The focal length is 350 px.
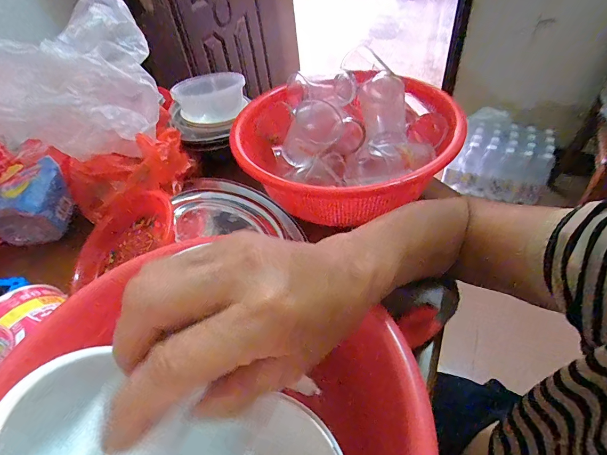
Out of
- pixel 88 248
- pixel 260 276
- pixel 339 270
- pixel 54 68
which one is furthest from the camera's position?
pixel 88 248

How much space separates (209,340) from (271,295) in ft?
0.09

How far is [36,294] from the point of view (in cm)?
33.9

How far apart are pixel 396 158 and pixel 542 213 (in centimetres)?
17.7

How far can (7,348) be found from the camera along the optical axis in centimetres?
29.7

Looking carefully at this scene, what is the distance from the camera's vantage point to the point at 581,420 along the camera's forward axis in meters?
0.23

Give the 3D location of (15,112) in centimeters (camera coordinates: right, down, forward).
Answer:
(-34.4, -13.8, 41.8)

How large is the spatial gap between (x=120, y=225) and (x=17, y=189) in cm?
14.5

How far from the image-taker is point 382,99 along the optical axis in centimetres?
47.2

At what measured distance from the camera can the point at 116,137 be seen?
46.1 cm

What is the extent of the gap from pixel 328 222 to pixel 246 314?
0.990 feet

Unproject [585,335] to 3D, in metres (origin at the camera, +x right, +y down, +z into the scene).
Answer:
(0.197, 0.076, 0.244)

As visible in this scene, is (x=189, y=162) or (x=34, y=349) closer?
(x=34, y=349)

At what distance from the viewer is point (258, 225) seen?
0.44 meters

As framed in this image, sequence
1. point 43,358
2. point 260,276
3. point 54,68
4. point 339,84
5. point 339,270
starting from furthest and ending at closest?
point 339,84 > point 54,68 > point 43,358 > point 339,270 > point 260,276

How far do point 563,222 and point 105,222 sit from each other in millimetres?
494

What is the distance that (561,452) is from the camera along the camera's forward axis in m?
0.24

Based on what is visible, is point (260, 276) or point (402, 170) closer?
point (260, 276)

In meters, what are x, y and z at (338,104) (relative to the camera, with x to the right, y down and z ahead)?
(0.052, -0.184, 0.521)

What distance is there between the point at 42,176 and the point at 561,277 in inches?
23.60

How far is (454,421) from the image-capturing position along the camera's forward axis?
42.0 cm

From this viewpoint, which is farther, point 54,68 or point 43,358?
point 54,68

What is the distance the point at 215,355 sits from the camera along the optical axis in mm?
132
